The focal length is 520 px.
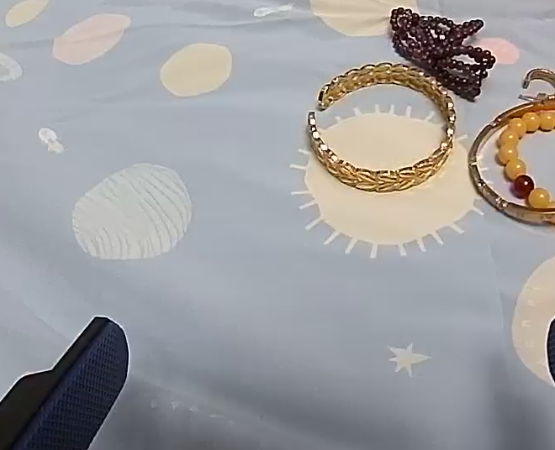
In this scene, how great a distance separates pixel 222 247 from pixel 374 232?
0.051 m

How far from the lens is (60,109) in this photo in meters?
0.230

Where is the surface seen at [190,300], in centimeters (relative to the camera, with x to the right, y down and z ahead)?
(-2.8, 2.5, 16.6)

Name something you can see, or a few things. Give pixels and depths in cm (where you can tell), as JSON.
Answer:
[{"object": "woven gold cuff bangle", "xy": [382, 129]}, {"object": "pale blue planet-print cloth", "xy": [181, 290], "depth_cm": 16.8}, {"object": "thin gold bangle", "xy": [488, 170]}, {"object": "bundled dark purple bead strand", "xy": [446, 49]}]

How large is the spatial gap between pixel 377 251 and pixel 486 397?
58 mm

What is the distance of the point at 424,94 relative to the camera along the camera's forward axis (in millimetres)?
200

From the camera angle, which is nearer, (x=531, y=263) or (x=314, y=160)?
(x=531, y=263)

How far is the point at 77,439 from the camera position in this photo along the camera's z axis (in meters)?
0.091

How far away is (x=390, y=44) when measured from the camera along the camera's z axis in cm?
22.0

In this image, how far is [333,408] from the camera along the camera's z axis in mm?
140

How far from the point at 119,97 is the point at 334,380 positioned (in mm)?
159

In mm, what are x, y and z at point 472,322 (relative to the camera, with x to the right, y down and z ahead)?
(58, 31, 146)

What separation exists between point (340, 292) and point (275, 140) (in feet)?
0.227

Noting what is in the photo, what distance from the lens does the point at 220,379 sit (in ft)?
0.491

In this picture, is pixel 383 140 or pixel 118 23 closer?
pixel 383 140

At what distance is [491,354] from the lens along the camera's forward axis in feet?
0.458

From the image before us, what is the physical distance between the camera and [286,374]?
5.82 inches

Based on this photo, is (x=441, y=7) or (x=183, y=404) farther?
(x=441, y=7)
